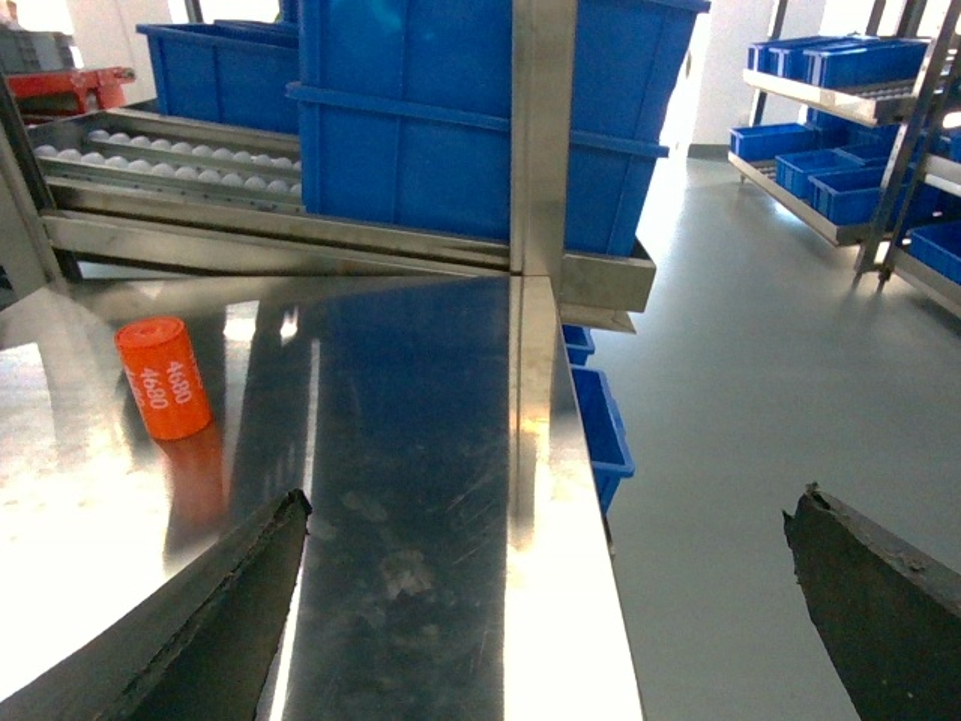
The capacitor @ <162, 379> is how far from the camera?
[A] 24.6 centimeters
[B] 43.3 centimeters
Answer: B
